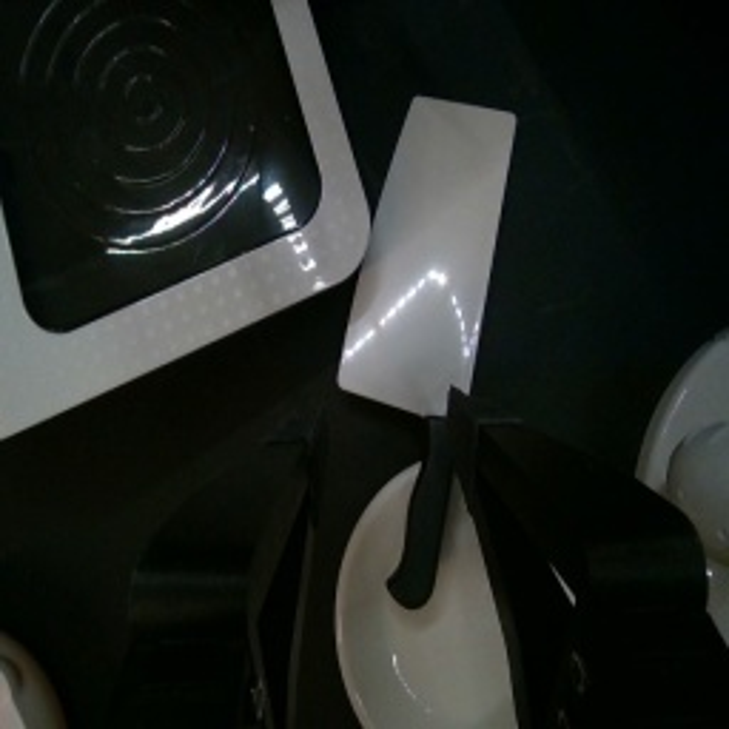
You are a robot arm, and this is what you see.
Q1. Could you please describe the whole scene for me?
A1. A dark gripper reaches over a dark surface, near a tool with a broad, shiny blade and a black handle that lies over a pale round dish. A white-framed object with a dark panel marked with rings is at the upper left, and another pale rounded item is partly visible at the right. The lighting is dim, with bright reflections on the shiny surfaces.

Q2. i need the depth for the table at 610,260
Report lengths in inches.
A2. 7.0 in

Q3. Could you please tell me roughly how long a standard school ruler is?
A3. About 30 centimetres

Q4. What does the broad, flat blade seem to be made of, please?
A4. Shiny metal

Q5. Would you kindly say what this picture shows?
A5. It shows a gripper above a dark surface with a broad-bladed tool, pale dishes and a white-framed object with a ringed dark panel.

